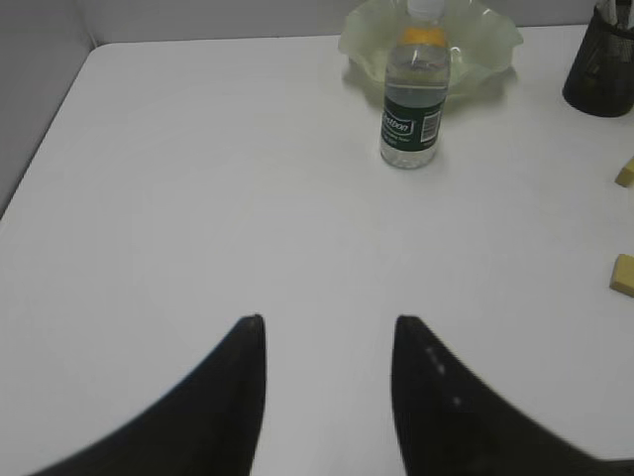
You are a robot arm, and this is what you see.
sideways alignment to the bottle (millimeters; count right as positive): 86
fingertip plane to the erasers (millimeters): 258
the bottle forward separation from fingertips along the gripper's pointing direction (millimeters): 356
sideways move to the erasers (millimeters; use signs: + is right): 245
